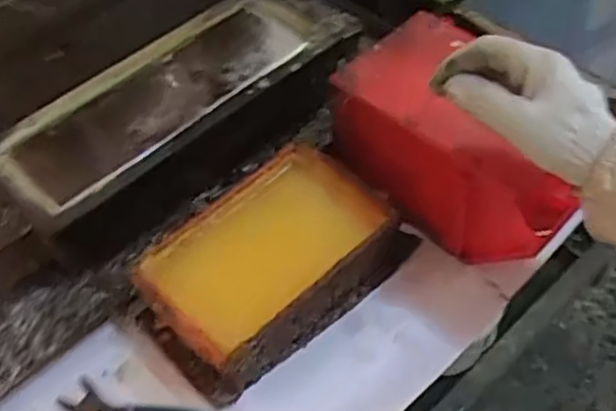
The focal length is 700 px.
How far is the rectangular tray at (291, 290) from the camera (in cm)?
60.5
